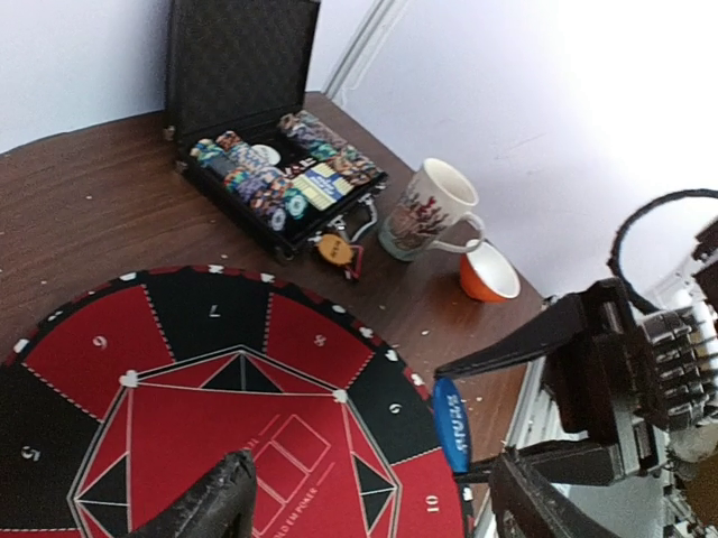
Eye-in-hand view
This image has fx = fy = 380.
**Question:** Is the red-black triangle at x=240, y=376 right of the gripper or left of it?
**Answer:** left

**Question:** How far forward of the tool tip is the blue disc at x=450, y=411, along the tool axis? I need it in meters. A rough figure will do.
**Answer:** 0.06m

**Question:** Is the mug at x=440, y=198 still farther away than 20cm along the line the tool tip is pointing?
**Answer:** yes

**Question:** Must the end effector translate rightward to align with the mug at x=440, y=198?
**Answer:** yes

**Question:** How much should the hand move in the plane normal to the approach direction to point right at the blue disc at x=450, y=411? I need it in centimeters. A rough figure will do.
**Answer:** right by 4cm and down by 4cm

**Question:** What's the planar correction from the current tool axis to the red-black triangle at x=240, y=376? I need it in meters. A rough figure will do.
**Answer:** left by 0.12m and down by 0.13m

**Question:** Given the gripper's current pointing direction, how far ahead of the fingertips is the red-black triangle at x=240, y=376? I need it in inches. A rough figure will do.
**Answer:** 8in

